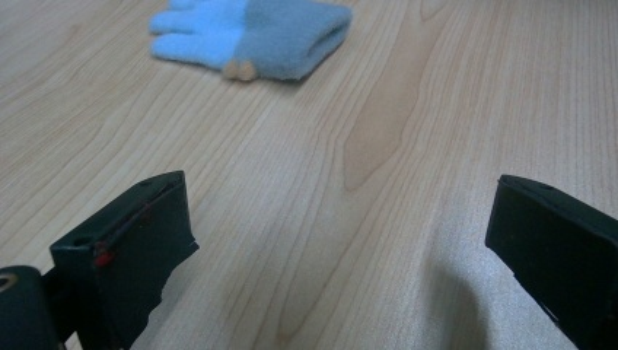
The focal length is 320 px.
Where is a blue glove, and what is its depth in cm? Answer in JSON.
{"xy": [251, 38], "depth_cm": 17.0}
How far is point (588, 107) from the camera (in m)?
0.142
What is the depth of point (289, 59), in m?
0.153
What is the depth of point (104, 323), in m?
0.061
